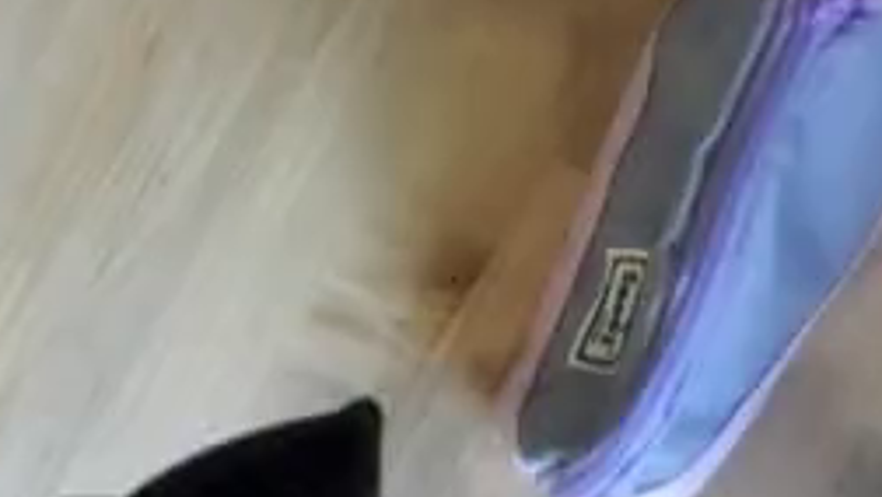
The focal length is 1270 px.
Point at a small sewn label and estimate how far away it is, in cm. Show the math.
Location: (600, 337)
Edges: (591, 368), (631, 249)
Span in the image = √((631 − 591)² + (368 − 249)²) = 126 px
Physical span ≈ 3.7 cm
Distance from the camera = focal length × physical span / span in the image = 1270 × 3.7 / 126 = 37.3 cm
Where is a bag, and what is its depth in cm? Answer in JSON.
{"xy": [782, 110], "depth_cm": 35.3}
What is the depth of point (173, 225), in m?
0.47
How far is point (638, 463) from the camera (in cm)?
38.3
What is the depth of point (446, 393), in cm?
44.6
